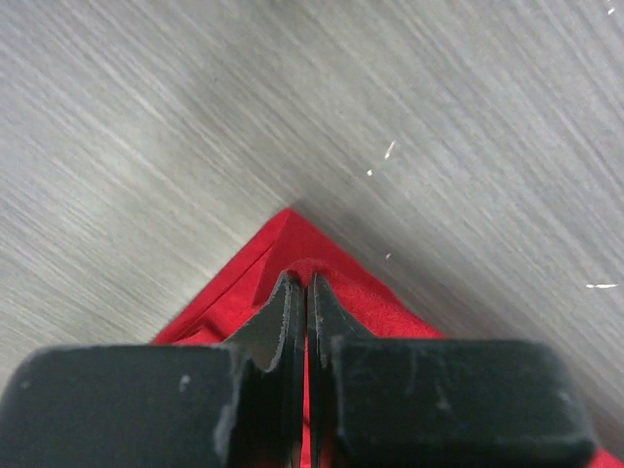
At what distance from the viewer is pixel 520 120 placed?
0.228 metres

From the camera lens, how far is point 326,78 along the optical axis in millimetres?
211

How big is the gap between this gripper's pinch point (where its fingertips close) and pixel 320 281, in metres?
0.019

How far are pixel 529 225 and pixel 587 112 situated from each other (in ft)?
0.246

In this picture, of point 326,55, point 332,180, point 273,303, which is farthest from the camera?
point 332,180

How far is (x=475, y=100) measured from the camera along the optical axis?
0.222m

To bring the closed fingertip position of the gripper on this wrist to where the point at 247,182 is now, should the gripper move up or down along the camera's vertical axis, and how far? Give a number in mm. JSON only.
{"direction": "up", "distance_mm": 49}

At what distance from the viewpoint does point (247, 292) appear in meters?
0.238

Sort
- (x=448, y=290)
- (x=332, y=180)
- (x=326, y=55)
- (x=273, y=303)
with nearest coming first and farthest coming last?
(x=273, y=303) → (x=326, y=55) → (x=332, y=180) → (x=448, y=290)

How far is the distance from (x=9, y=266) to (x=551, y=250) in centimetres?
34.4

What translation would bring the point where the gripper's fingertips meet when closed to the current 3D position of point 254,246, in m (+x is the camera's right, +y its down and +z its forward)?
(-0.032, -0.012, 0.085)

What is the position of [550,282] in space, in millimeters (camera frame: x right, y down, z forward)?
(165, 32, 264)

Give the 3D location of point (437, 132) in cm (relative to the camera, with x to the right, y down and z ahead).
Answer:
(7.3, -6.1, 22.5)

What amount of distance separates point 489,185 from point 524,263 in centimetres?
6.3

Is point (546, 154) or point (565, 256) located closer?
point (546, 154)

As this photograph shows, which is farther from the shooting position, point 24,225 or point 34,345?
point 34,345

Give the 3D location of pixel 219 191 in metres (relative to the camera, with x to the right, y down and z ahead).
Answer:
(-0.055, -0.026, 0.224)

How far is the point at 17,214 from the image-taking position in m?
0.217

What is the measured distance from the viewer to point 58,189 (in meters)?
0.215

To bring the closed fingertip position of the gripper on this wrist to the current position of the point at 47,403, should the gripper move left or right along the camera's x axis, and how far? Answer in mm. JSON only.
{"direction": "left", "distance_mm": 18}

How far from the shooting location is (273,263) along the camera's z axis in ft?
0.759

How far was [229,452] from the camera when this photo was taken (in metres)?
0.035

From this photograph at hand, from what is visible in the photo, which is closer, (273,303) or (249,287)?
(273,303)

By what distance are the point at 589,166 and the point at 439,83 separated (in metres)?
0.115

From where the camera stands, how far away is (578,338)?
281 mm

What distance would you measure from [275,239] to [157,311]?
0.090 metres
